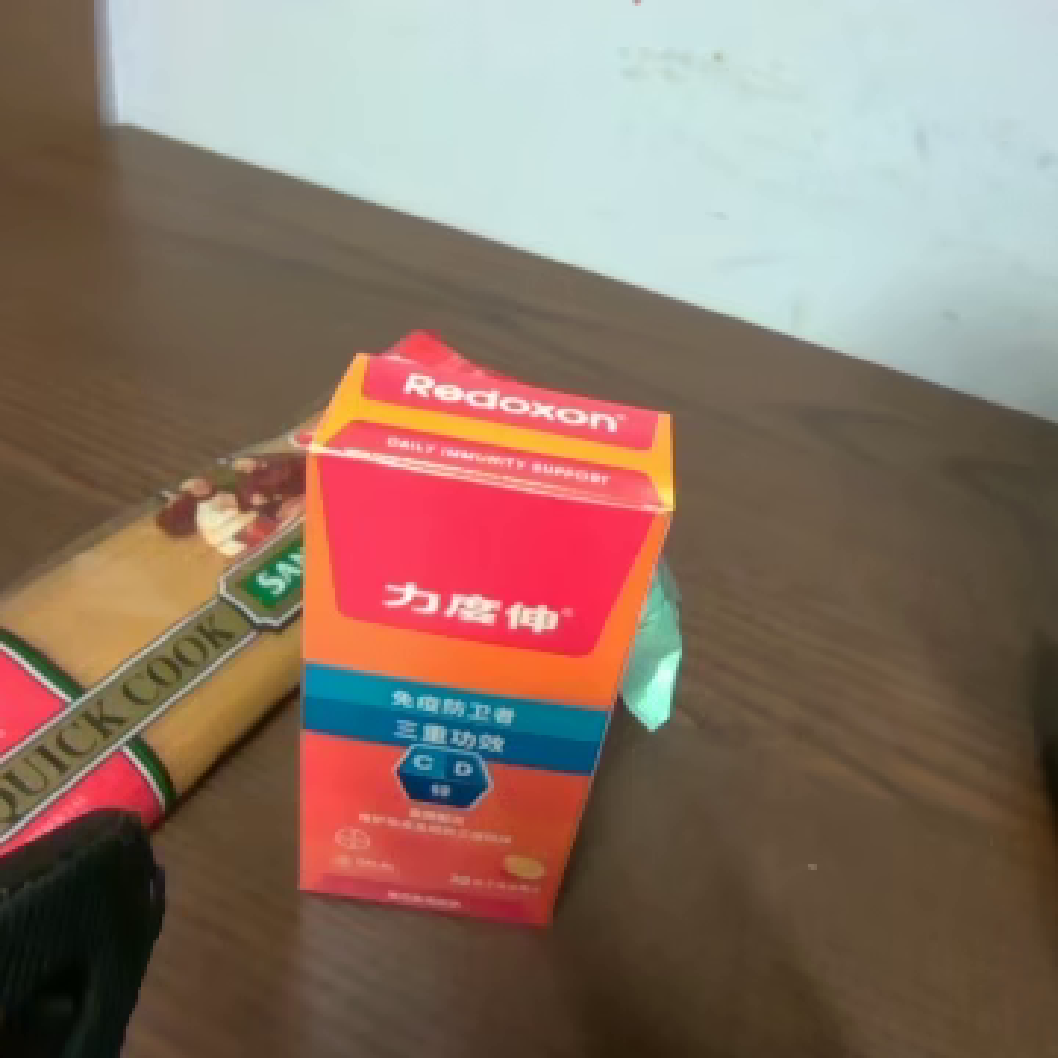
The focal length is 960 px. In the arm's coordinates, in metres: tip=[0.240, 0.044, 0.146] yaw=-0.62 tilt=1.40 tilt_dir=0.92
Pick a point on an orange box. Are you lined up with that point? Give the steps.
Orange box: at (480, 636)
Where the gripper would land if it went straight down: below the picture
Gap right in the picture ≈ -0.017 m
Gap up in the picture ≈ 0.089 m
Picture right, in the arm's axes = (cos(yaw), sin(yaw)) = (cos(-0.62), sin(-0.62)) = (0.814, -0.581)
Picture up, in the arm's axes = (-sin(yaw), cos(yaw)) = (0.581, 0.814)
Move = gap right · picture right + gap up · picture up = -0.017 · (0.814, -0.581) + 0.089 · (0.581, 0.814) = (0.038, 0.082) m
Goal = tip + move = (0.240, 0.044) + (0.038, 0.082) = (0.278, 0.126) m
Distance to move = √(0.038² + 0.082²) = 0.090 m
Lined up (within 0.02 m)? 0.090 ≥ 0.02, so no
